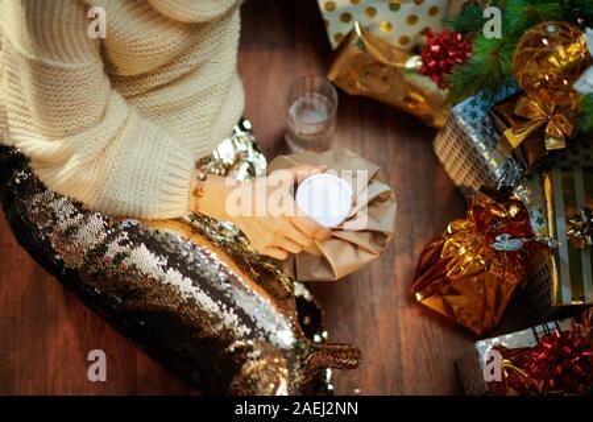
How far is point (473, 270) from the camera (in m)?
1.235
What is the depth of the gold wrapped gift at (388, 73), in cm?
138.1
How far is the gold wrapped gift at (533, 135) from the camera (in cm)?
108.1
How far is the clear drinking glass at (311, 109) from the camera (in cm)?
141.5
